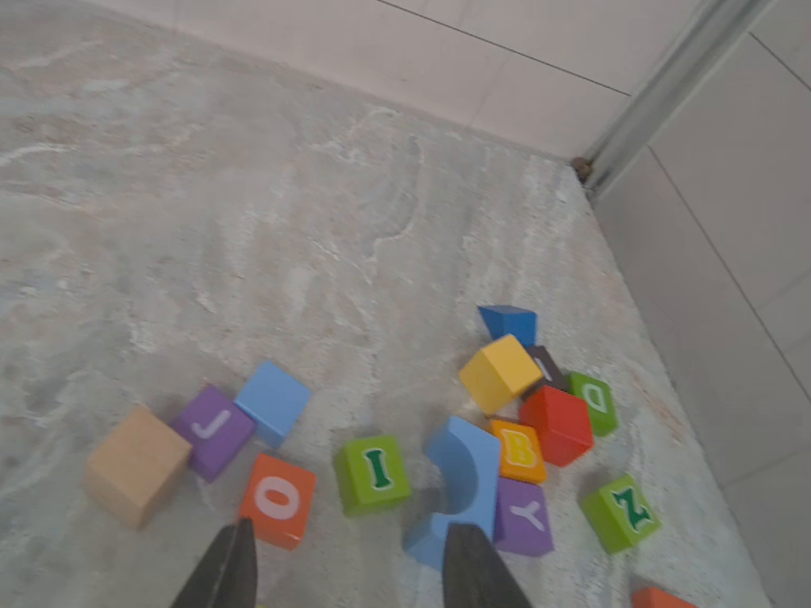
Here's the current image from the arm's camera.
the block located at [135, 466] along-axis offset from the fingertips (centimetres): 9.3
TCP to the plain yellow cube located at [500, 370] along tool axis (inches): 7.4
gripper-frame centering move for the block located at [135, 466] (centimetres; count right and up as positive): (-8.6, -8.3)
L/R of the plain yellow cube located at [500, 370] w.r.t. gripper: right
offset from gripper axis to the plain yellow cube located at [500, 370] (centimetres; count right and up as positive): (8.9, -11.4)
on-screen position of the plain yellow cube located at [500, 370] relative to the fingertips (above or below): above
